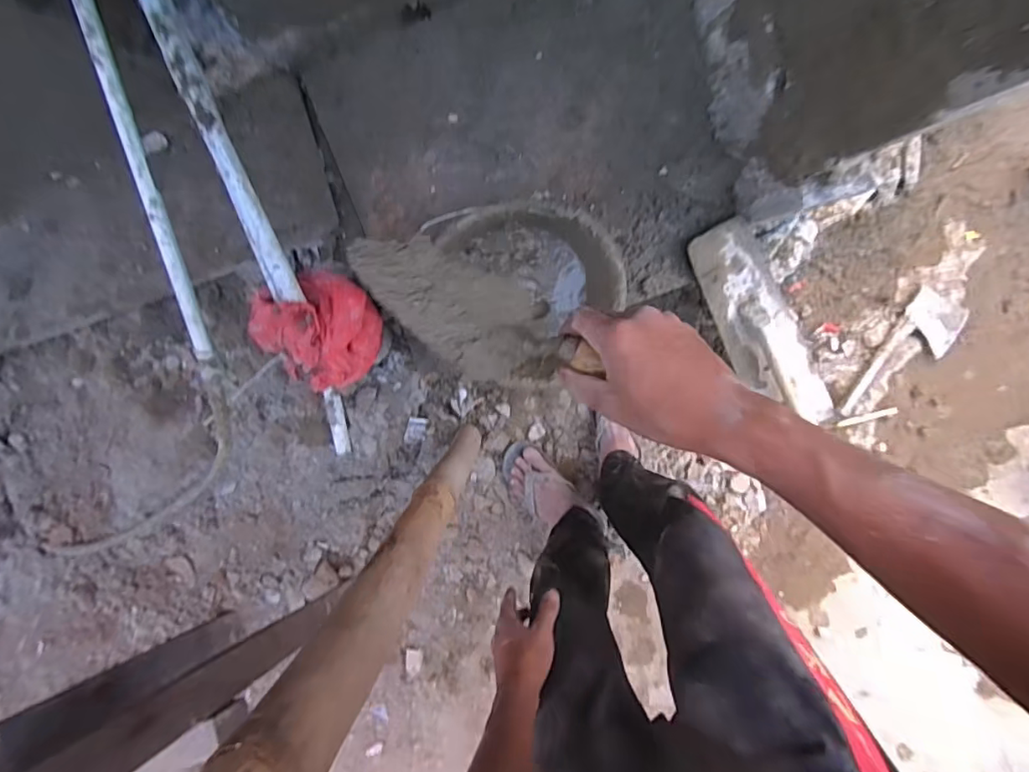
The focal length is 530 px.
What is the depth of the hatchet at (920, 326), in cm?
109.5
